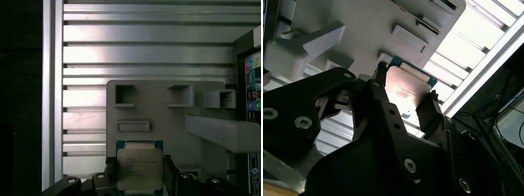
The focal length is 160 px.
Prompt: Would you say the spot at <179, 85> sits under 0.1 m away from the camera? Write 1 for yes and 0 for no.
Response: 0

Prompt: Range to the chip at <139, 165>? Give it in m. Leave out the unit.
Response: 0.149

Prompt: Find the depth of the spot at <13, 22>. Give it in m. Leave out the unit.
Response: 1.123

